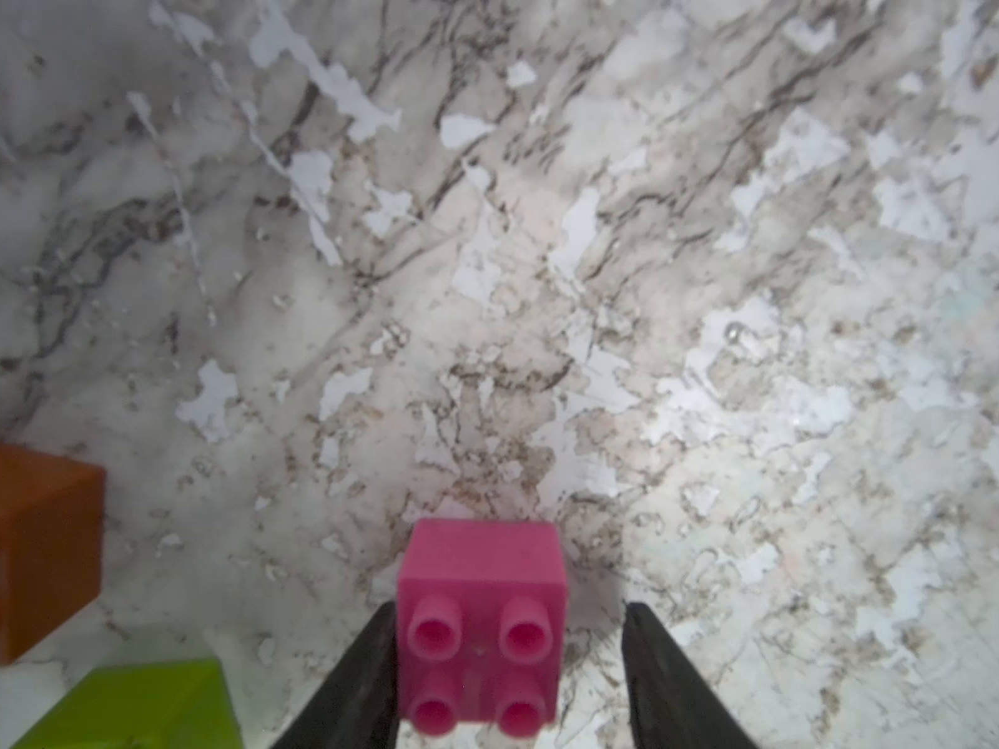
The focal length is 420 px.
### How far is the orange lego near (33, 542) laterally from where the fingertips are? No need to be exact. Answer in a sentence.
Relative to the jaws, the side-to-side position of the orange lego near (33, 542) is 9 centimetres left.

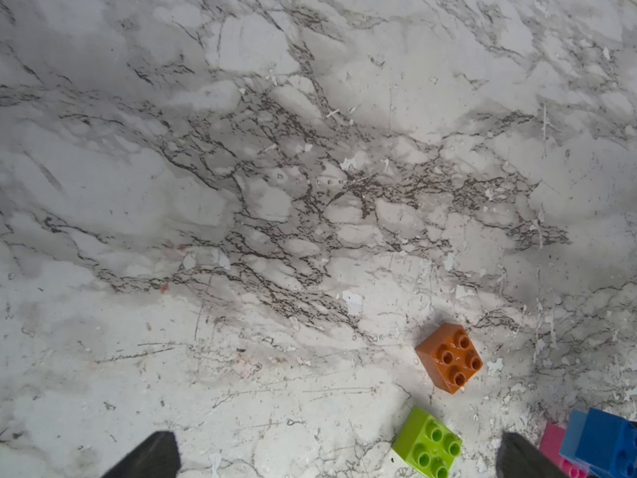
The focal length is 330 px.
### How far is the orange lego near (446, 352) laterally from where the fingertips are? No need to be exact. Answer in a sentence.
Relative to the jaws, the side-to-side position of the orange lego near (446, 352) is 8 centimetres right.

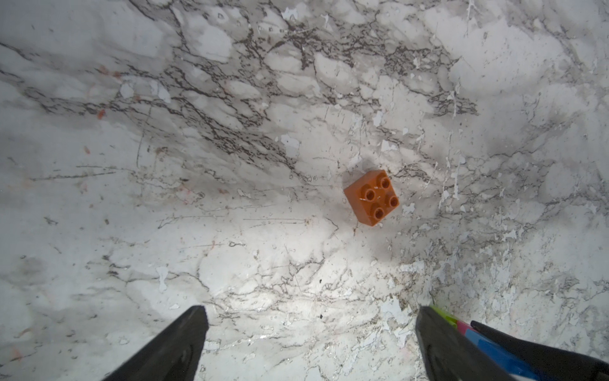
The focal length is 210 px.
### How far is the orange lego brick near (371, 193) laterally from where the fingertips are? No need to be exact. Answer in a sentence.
Relative to the jaws, the side-to-side position of the orange lego brick near (371, 193) is 5 centimetres right.

